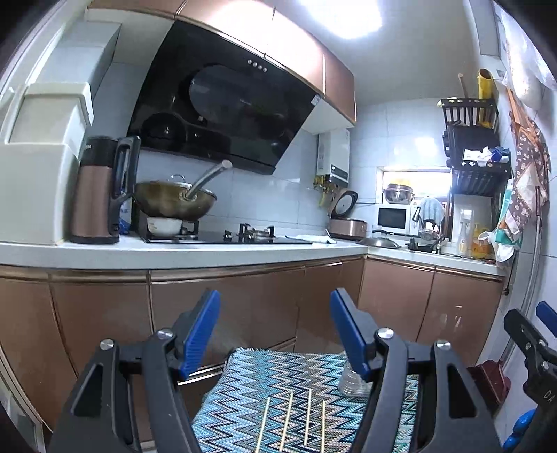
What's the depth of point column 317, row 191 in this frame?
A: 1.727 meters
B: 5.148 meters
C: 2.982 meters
A
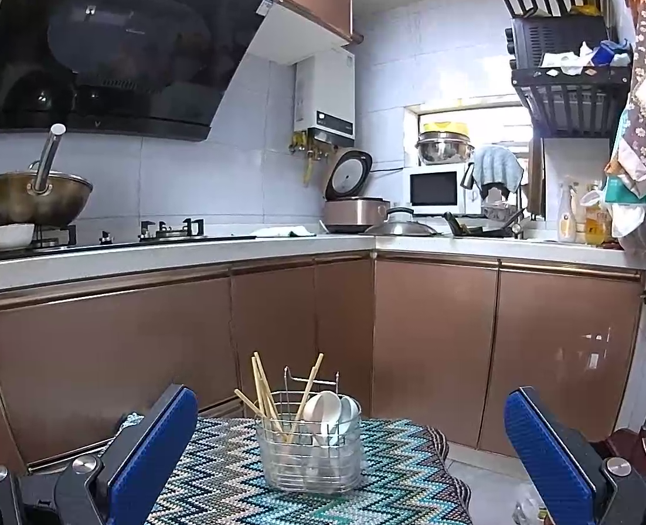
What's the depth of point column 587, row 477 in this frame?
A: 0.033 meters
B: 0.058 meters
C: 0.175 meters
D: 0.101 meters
B
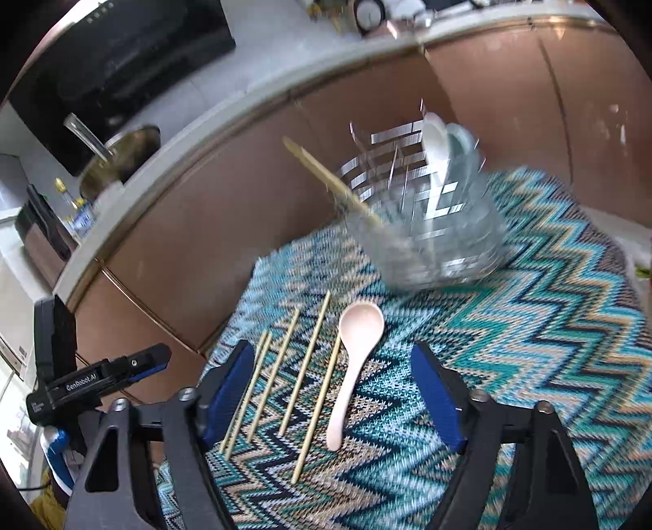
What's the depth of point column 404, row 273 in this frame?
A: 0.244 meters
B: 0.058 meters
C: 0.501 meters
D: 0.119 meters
A
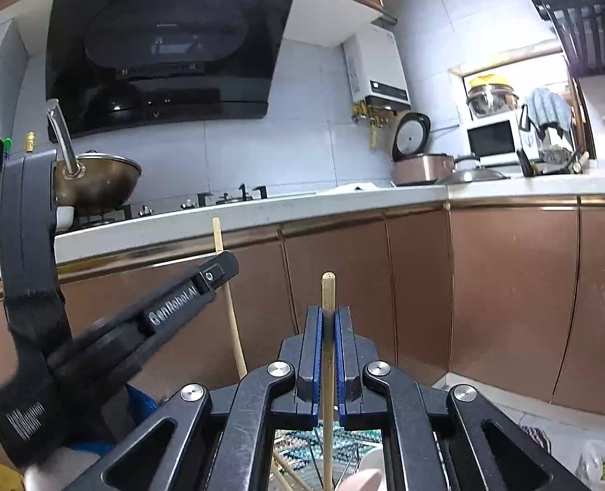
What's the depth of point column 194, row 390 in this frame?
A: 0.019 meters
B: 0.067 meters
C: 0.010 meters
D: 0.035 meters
B
